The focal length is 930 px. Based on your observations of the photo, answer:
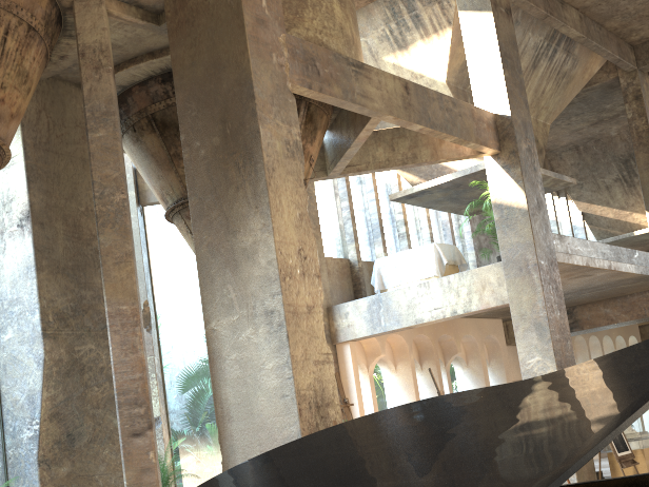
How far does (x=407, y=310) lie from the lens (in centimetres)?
1644

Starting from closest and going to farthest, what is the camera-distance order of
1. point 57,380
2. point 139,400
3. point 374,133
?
point 139,400 → point 57,380 → point 374,133

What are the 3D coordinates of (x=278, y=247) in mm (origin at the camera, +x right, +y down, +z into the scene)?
(-434, 39, 8778)

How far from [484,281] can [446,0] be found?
516 cm

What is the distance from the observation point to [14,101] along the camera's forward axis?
31.0 ft

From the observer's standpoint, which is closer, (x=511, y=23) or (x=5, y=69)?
(x=5, y=69)

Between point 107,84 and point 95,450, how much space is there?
447cm

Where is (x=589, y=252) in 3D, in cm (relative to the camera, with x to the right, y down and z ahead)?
(481, 17, 1687)

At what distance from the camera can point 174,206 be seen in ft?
40.8

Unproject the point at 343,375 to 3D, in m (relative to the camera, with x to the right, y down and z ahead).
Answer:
(0.37, 2.50, 17.35)

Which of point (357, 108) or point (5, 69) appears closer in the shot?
point (5, 69)

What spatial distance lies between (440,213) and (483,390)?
1990cm

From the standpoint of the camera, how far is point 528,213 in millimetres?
14684

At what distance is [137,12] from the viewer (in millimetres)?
10322

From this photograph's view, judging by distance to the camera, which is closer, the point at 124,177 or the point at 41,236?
the point at 124,177

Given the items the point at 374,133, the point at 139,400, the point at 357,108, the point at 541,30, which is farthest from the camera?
the point at 541,30

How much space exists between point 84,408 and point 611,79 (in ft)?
50.7

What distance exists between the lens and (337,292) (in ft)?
59.5

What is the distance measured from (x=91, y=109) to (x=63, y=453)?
4.12m

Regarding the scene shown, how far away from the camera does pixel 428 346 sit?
19.6 metres

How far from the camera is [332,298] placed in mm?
17967

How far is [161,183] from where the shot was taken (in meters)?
12.5

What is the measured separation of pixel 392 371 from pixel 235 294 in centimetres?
1044
